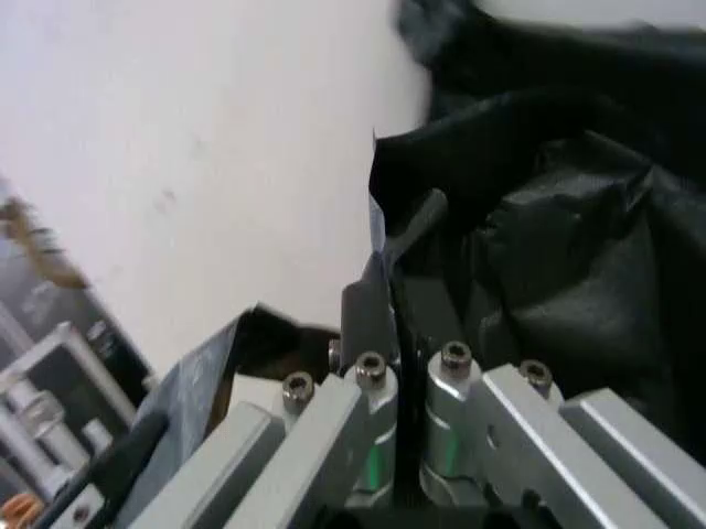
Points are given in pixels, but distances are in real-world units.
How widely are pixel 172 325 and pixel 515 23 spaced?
2.069ft

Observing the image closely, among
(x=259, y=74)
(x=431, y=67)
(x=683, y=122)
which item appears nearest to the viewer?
(x=683, y=122)

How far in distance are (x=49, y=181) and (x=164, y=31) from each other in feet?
1.19

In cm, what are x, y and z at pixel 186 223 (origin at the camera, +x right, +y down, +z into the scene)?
(-24.5, -5.2, 54.4)

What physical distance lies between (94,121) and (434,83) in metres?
0.50

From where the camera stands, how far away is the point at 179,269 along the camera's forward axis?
591 millimetres

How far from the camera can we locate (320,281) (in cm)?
49.7

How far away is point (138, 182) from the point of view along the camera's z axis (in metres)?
0.55

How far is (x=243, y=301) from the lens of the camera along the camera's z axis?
566 millimetres

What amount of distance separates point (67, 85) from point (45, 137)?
0.11 m

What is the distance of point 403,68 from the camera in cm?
35.7

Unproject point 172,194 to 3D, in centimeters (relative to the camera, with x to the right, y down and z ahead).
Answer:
(-26.1, -8.3, 53.1)

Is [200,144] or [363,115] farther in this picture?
[200,144]

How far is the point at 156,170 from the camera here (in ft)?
1.72

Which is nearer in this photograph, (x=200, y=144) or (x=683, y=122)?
(x=683, y=122)

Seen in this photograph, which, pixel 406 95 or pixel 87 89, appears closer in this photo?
pixel 406 95

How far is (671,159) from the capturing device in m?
0.27

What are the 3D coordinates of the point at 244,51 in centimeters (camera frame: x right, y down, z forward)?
(-11.8, -18.6, 40.8)

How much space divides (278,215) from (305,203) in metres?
0.04

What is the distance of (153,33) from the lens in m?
0.44

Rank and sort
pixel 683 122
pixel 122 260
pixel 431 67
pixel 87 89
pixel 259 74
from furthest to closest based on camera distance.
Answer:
pixel 122 260
pixel 87 89
pixel 259 74
pixel 431 67
pixel 683 122

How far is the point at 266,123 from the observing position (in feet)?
1.42

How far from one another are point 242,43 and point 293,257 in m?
0.21
